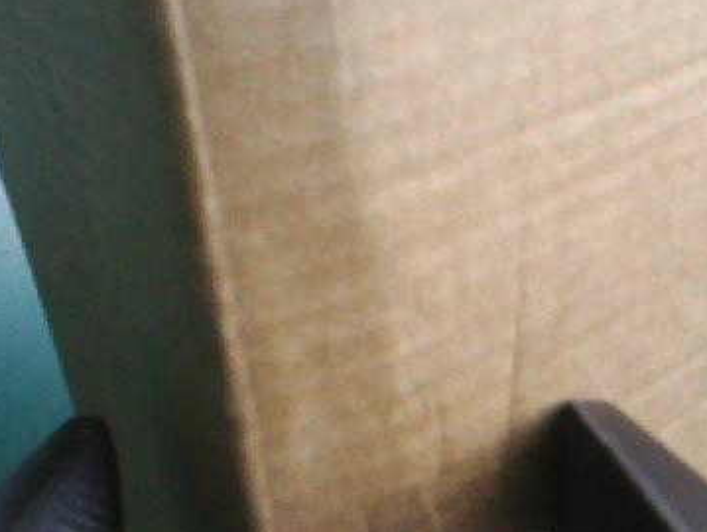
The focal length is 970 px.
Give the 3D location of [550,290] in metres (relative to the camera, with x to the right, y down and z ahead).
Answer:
(0.022, 0.003, 0.108)

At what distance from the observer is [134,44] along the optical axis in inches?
3.03

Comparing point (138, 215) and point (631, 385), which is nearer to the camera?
point (138, 215)

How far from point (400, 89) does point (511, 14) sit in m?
0.01

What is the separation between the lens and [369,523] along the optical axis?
10.3cm

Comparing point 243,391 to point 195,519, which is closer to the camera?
point 243,391

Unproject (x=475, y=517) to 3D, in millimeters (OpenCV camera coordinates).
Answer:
(14, 28, 113)

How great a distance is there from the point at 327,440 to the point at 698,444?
65 mm

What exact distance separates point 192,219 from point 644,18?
54 millimetres

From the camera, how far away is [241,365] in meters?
0.09

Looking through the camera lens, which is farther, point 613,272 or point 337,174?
point 613,272

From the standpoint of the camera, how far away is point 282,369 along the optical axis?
8.9 centimetres

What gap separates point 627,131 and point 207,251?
0.05 metres

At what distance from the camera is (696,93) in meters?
0.11

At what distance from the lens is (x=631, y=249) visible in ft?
0.37

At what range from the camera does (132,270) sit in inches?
4.07

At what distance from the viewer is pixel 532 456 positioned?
11.5cm

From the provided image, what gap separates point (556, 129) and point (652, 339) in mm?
36

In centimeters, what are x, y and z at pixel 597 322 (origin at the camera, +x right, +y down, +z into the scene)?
(2.8, 0.6, 11.4)

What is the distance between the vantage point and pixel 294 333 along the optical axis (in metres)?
0.09
